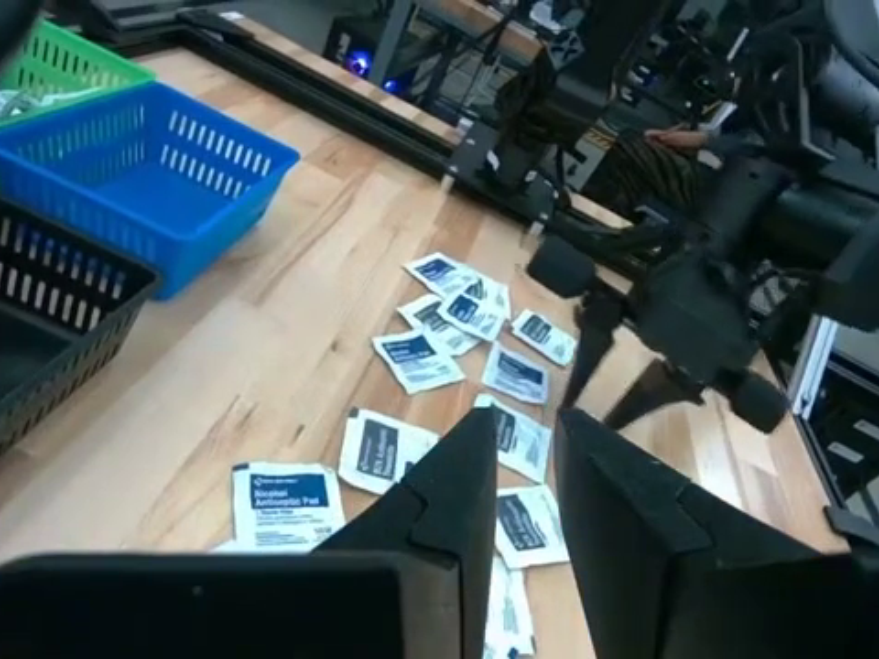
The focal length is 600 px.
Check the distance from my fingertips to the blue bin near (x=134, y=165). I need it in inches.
16.3
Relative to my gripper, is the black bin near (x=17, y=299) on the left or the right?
left
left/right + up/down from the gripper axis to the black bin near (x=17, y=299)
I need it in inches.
left: 9.1, down: 1.0
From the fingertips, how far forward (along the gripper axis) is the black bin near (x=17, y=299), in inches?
6.9
